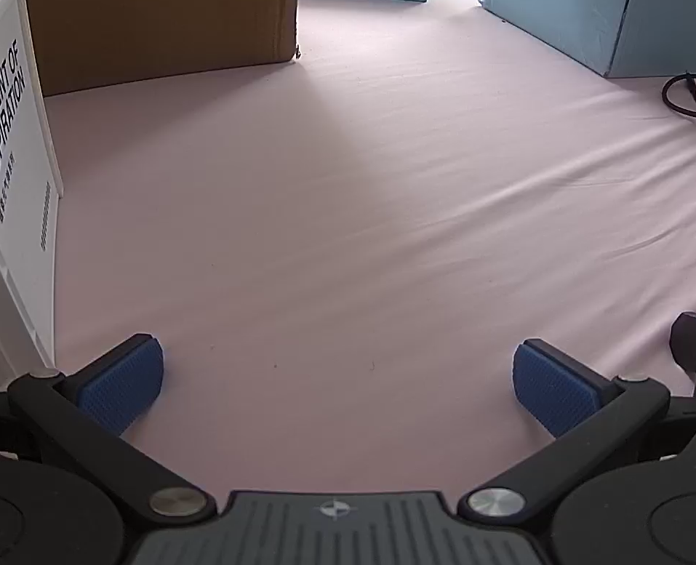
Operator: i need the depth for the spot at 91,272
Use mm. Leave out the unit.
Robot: 181
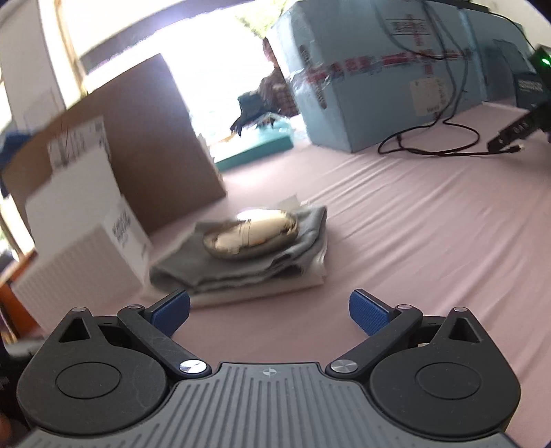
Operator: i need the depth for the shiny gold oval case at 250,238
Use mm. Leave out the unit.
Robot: 221
